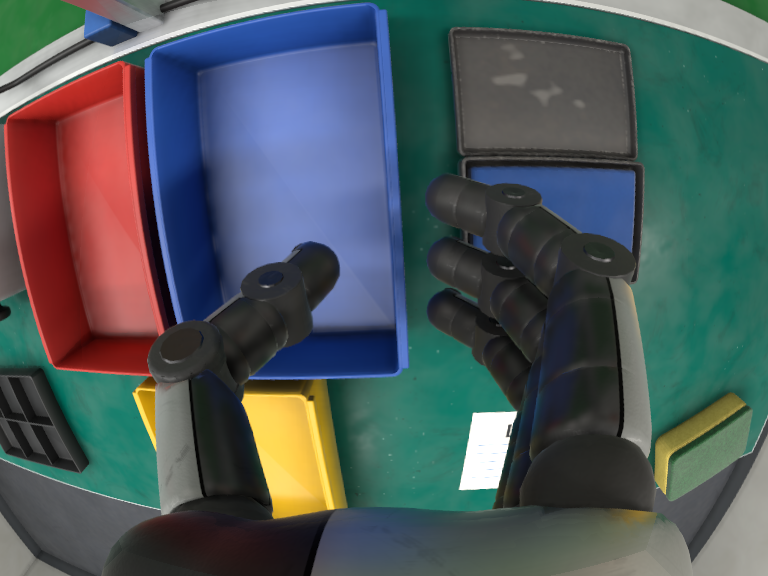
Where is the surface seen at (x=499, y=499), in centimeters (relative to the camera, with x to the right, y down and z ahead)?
(2.8, 5.2, 8.2)

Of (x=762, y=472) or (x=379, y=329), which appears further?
(x=762, y=472)

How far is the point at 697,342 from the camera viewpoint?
22.7cm

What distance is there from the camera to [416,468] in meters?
0.262

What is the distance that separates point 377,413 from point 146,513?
187.1cm

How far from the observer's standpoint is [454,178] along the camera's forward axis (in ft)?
0.365

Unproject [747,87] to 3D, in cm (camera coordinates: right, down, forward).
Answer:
(26.7, -14.7, 16.7)

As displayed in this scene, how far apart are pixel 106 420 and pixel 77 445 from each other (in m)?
0.070

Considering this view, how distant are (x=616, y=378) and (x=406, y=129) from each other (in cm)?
17.7

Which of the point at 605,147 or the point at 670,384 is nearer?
the point at 605,147

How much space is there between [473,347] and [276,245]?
130 mm

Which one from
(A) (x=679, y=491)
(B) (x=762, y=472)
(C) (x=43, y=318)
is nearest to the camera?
(C) (x=43, y=318)

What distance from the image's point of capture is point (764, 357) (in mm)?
231

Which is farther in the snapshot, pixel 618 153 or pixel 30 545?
pixel 30 545

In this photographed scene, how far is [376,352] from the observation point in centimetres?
20.4

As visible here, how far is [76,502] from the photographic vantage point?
1431mm

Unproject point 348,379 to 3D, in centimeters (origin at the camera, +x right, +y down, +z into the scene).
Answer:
(-2.2, 5.8, 24.0)

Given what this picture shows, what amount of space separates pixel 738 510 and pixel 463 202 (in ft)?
7.747

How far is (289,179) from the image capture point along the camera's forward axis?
202mm

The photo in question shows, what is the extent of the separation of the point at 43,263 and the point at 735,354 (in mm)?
533

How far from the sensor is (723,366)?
0.234 metres

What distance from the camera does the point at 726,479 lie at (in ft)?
4.165

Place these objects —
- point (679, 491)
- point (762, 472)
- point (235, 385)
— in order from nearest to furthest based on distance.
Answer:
point (235, 385) → point (679, 491) → point (762, 472)
